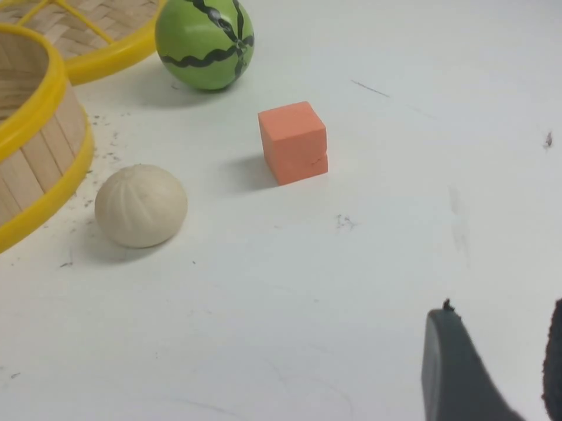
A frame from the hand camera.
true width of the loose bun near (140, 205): 1.9 in.
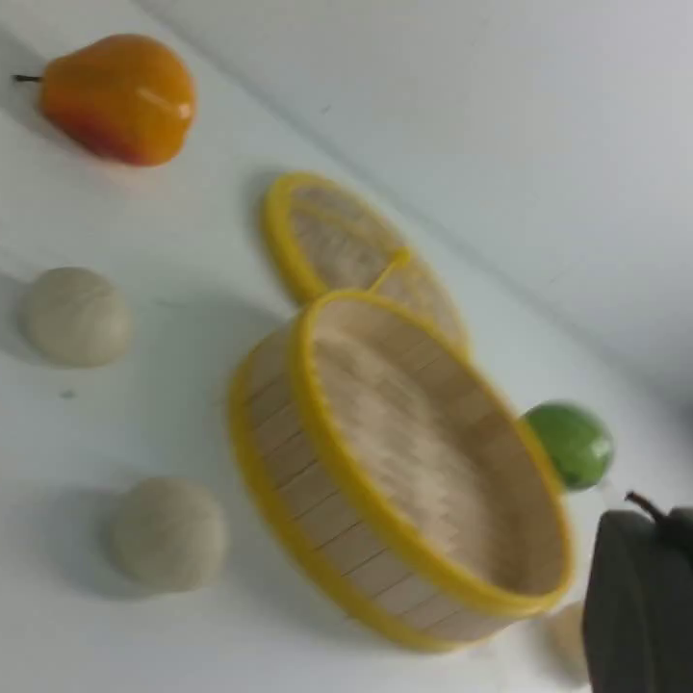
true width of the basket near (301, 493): 7.5 in.
